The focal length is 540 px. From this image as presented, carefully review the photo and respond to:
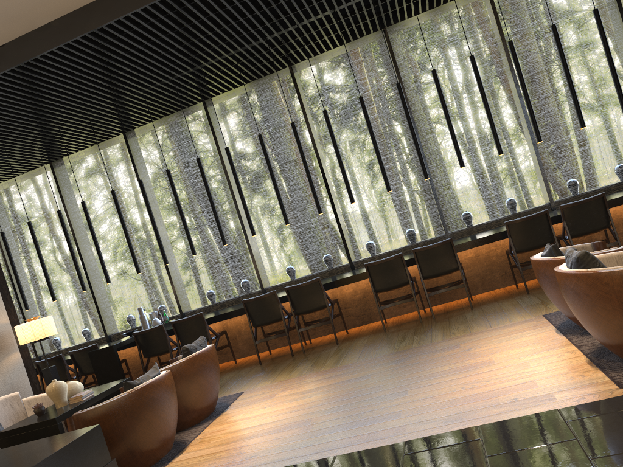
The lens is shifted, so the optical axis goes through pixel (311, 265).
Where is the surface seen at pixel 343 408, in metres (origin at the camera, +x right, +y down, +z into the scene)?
(0.23, 1.03, 3.88)

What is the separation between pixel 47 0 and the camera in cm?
515

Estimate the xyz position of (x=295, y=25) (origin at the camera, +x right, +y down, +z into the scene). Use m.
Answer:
(-0.20, -3.11, 6.98)

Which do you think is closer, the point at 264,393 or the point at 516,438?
the point at 516,438

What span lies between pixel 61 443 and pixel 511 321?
3728 mm

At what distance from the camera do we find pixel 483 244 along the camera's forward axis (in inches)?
251

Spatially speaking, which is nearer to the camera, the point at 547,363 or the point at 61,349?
the point at 547,363

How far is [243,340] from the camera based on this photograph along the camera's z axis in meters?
7.53

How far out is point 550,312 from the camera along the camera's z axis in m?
4.78

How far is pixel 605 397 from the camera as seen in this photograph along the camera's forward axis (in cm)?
273

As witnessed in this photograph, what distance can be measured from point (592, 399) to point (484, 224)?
540 centimetres

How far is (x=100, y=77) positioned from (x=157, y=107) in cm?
161

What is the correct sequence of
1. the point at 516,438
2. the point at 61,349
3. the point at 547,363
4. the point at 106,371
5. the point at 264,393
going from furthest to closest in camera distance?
1. the point at 61,349
2. the point at 106,371
3. the point at 264,393
4. the point at 547,363
5. the point at 516,438

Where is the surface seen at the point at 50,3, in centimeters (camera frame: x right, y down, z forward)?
(-252, -253, 520)

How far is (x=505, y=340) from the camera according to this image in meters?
4.31

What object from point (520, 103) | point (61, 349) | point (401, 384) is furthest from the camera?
point (61, 349)

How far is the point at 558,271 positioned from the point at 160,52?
214 inches

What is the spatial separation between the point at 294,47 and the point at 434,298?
412cm

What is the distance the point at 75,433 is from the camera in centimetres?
325

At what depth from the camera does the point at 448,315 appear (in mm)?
6064

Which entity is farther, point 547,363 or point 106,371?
point 106,371

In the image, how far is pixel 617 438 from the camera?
7.50 feet

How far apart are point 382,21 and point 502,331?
524 cm
